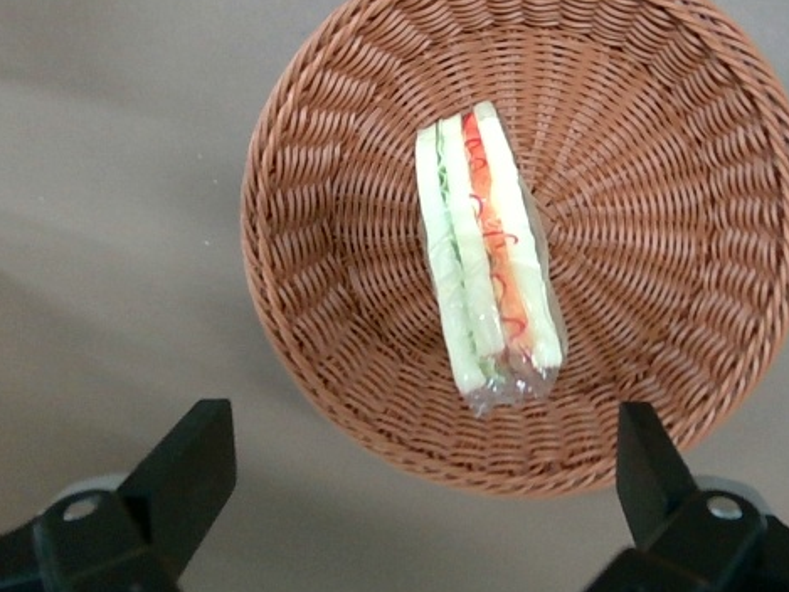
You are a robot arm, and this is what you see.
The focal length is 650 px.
Straight-line distance, gripper fingertips to the sandwich at (490, 269)? (Unit: cm) Tell me briefly.
Answer: 13.1 centimetres.
Is the separation between the basket at (677, 126) and the tool tip below 64 centimetres?
Answer: Yes.
